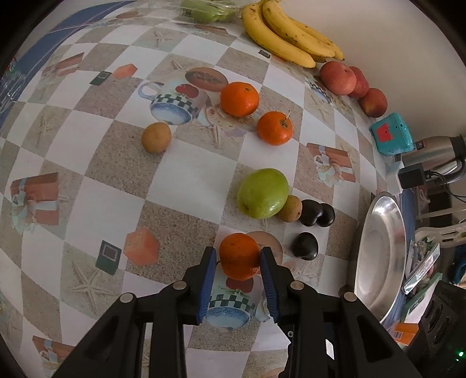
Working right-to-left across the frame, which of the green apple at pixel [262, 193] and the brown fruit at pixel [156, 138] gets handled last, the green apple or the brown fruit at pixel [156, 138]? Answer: The brown fruit
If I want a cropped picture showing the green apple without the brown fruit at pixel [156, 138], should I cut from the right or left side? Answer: Left
